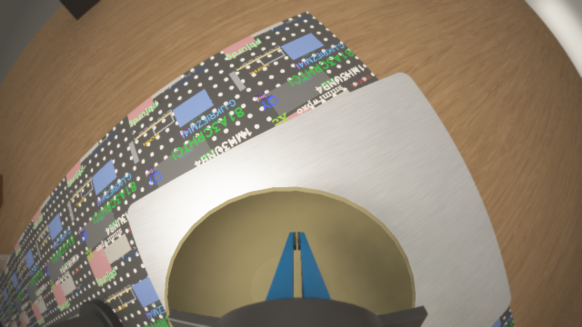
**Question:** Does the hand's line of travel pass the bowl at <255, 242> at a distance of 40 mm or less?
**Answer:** no

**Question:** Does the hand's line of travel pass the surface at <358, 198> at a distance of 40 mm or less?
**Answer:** no

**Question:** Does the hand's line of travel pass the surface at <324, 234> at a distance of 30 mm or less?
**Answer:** no

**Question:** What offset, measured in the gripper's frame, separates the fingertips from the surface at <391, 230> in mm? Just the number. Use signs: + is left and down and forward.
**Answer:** -103, +47, +69

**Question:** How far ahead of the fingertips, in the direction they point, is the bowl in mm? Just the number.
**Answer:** 55

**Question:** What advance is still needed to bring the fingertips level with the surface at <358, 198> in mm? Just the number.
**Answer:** 87

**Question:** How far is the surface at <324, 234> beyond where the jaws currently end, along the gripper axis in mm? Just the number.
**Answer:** 54

